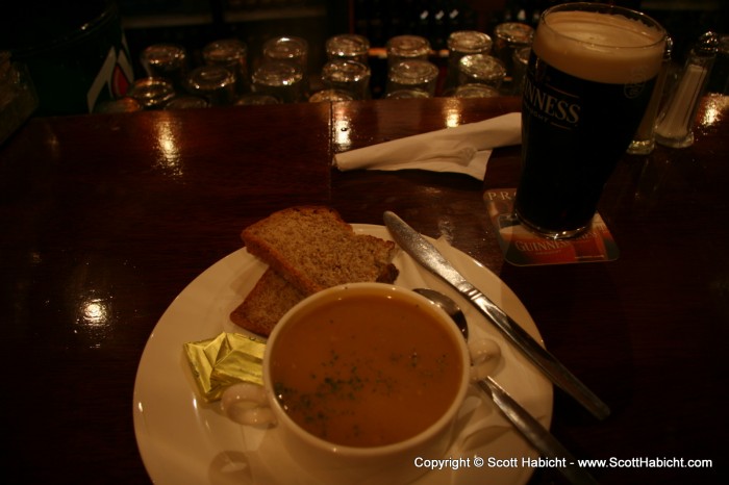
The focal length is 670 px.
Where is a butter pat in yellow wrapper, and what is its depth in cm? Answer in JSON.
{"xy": [225, 362], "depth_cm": 39.9}
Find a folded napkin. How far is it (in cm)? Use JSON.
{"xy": [440, 148], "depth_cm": 59.2}
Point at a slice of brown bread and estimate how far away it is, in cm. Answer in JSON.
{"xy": [307, 261], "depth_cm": 48.0}
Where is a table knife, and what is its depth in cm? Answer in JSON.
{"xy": [494, 313], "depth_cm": 42.1}
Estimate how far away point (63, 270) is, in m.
0.494
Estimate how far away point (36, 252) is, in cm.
50.9
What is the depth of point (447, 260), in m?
0.459
